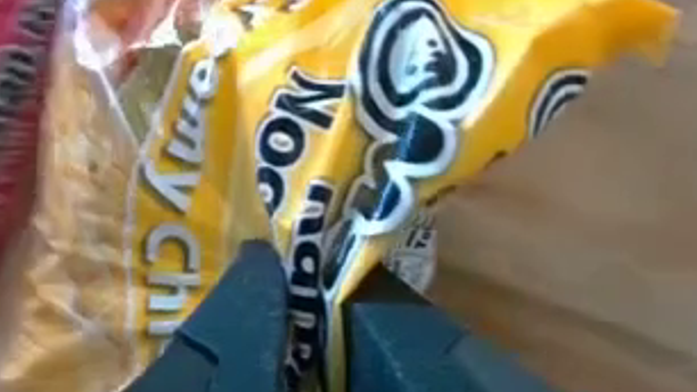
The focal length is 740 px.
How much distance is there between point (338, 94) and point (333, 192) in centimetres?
1.4

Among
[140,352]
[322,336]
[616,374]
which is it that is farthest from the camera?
[616,374]

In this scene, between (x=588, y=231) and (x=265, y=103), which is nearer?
(x=265, y=103)

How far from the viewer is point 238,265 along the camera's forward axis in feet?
0.32

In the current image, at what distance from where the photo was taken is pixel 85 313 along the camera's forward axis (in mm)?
127

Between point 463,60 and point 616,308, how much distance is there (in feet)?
0.22

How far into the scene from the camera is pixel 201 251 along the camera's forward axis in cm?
11.5

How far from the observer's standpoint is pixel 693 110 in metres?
0.14

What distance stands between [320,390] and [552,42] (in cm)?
5.1

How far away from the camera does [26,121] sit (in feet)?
0.54

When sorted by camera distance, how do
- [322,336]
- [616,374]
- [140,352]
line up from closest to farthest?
[322,336], [140,352], [616,374]

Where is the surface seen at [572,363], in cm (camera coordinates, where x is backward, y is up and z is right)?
(-14.2, -3.0, 3.9)

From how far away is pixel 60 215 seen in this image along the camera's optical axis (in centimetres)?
13.1

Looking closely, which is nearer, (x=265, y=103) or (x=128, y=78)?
(x=265, y=103)

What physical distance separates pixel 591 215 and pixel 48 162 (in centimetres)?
10.1

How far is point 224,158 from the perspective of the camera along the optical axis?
0.375 feet

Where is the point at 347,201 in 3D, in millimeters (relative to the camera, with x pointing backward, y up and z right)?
(-96, -1, -1)

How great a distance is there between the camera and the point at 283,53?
108 mm

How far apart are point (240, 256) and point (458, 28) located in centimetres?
4.2

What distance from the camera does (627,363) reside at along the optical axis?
0.14 meters

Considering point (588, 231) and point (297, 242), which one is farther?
point (588, 231)

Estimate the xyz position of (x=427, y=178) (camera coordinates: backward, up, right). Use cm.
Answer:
(-9.1, 0.2, 0.9)
